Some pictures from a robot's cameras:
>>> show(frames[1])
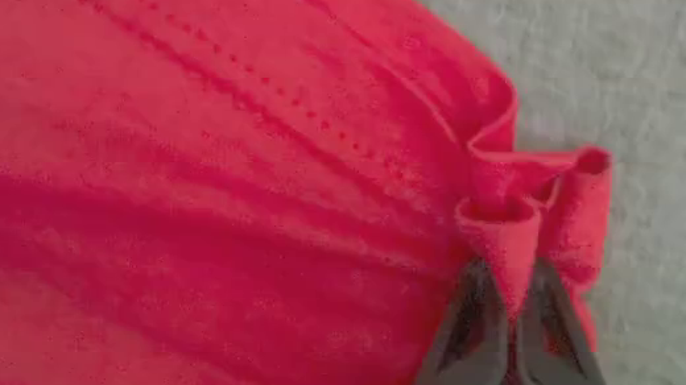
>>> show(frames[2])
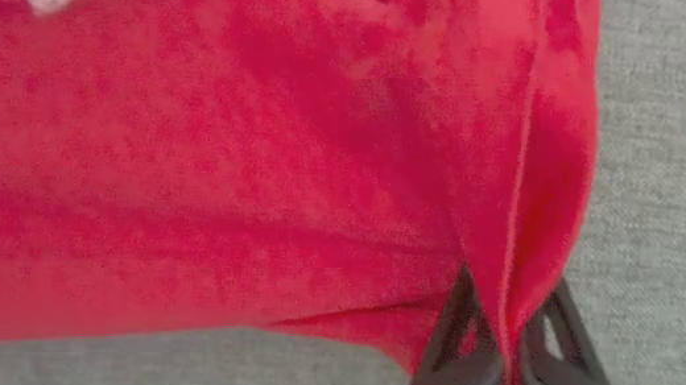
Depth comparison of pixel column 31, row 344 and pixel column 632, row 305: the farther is pixel column 31, row 344.
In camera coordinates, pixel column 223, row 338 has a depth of 5.3 inches.
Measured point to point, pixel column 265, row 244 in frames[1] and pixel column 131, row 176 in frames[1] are 0.8 inches apart.
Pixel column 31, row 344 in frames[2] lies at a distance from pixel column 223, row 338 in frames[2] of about 1.6 inches.
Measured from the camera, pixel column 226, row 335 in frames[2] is 5.3 inches away.
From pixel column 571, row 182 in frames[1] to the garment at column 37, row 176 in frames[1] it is 2.9 inches.
